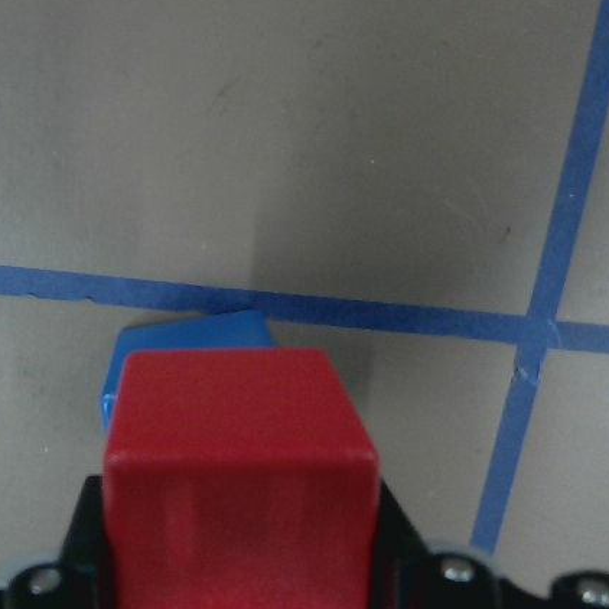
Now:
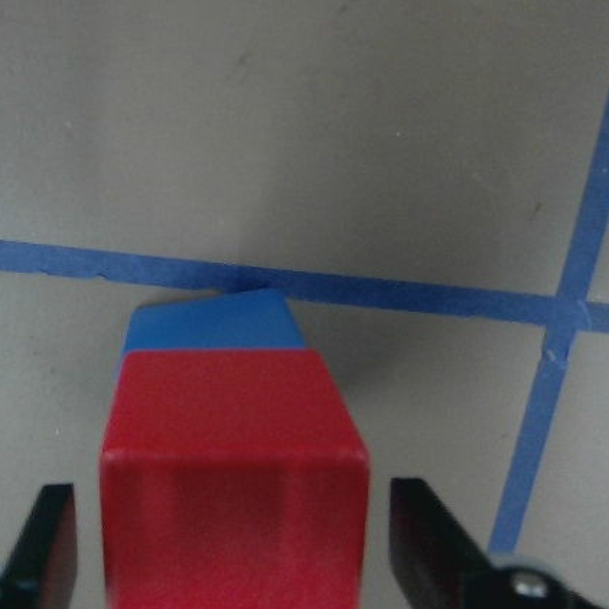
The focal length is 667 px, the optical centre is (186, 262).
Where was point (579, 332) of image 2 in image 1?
[549, 350]
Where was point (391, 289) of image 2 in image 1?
[368, 310]
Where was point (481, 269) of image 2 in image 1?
[454, 290]
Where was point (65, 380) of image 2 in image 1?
[54, 399]
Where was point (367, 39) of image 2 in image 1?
[341, 72]
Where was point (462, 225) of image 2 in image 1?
[435, 249]
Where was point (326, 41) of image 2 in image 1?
[303, 73]
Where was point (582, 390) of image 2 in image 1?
[553, 406]
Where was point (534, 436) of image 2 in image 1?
[508, 450]
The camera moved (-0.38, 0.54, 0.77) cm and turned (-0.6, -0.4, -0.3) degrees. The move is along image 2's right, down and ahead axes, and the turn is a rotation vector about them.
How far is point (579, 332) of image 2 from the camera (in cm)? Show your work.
Same point in image 1: (549, 350)
Lens distortion: small
Without the rotation = (549, 350) rotated by (0.6, 0.4, 0.3) degrees = (554, 345)
Shift in x = 554 - 579 = -25 px
Pixels from centre = 554 - 186 = 368 px
Depth = (focal length * move right - pixels from centre * move ahead) / shift = (667 * (-0.38) - 368 * 0.77) / (-25) = (-253.46 - 283.36) / (-25) = -536.82 / (-25) = 21.5 cm
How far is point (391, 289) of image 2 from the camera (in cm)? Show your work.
Same point in image 1: (368, 310)
Lens distortion: small
Without the rotation = (368, 310) rotated by (0.6, 0.4, 0.3) degrees = (373, 304)
Shift in x = 373 - 391 = -18 px
Pixels from centre = 373 - 186 = 187 px
Depth = (focal length * move right - pixels from centre * move ahead) / shift = (667 * (-0.38) - 187 * 0.77) / (-18) = (-253.46 - 143.99) / (-18) = -397.45 / (-18) = 22.1 cm
